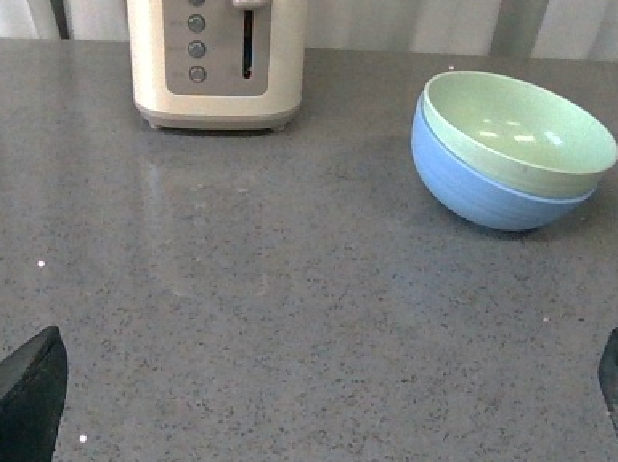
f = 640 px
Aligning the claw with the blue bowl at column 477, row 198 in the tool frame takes 5.2 in to the right and 5.3 in down.
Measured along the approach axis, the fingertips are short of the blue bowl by 11.8 in.
